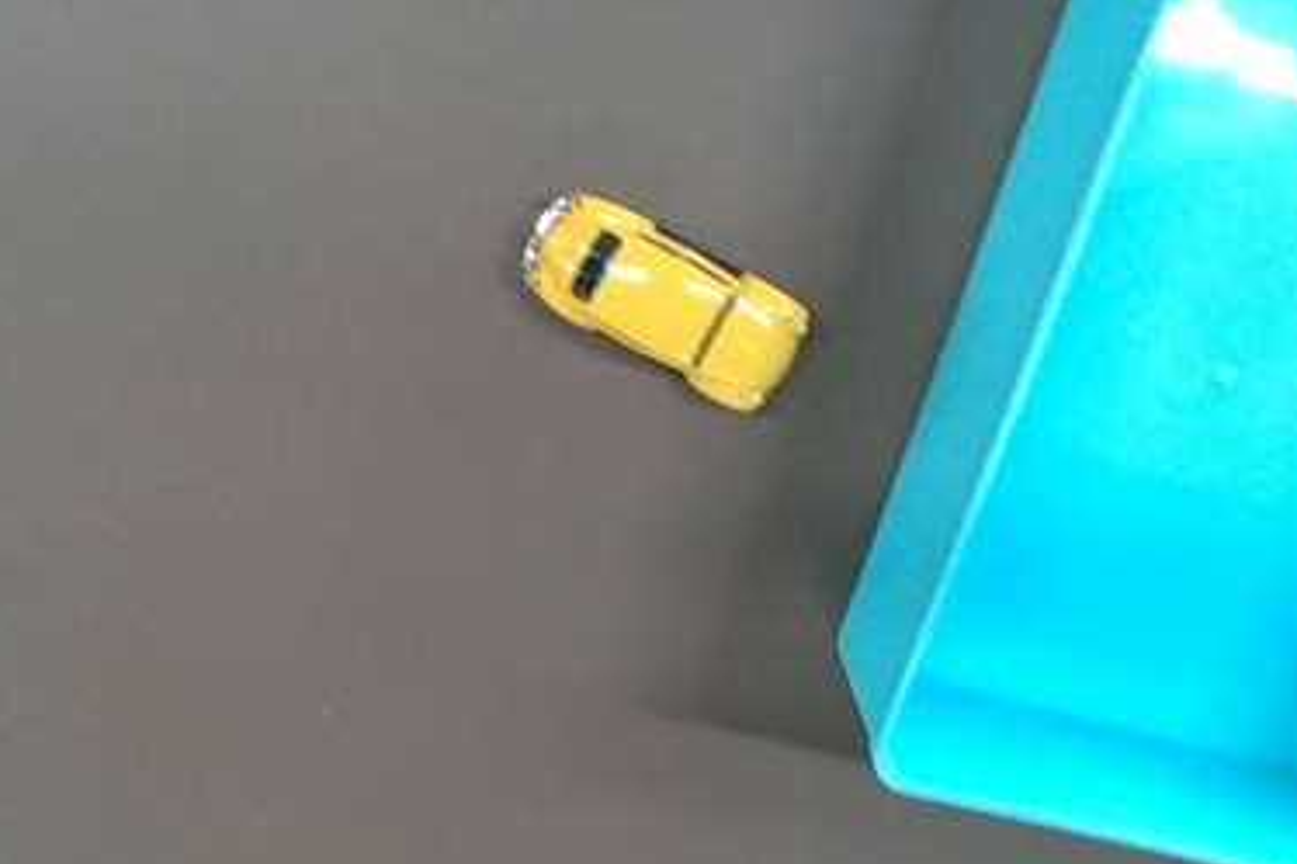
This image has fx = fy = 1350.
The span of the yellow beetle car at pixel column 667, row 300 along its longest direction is 110 mm.
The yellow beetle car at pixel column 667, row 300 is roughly 43 mm across.
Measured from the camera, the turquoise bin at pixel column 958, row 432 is 467 mm away.
